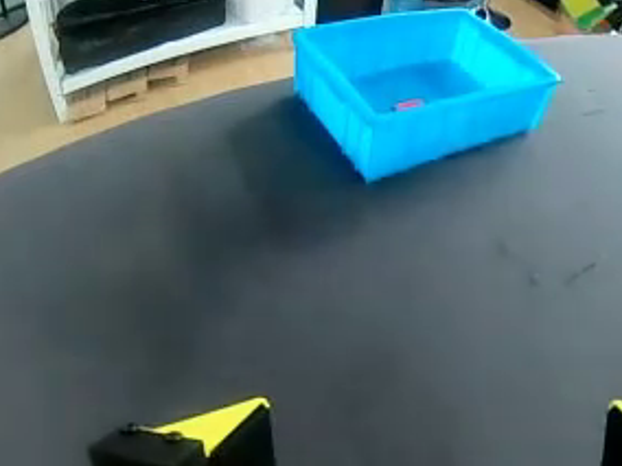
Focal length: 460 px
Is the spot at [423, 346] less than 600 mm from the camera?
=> yes
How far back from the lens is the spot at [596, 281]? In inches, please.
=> 12.7 in
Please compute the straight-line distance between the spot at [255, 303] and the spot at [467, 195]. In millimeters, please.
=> 203 mm
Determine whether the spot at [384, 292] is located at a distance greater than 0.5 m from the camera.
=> no
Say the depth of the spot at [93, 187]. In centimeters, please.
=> 40.0 cm
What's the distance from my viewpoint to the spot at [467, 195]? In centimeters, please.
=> 38.4 cm
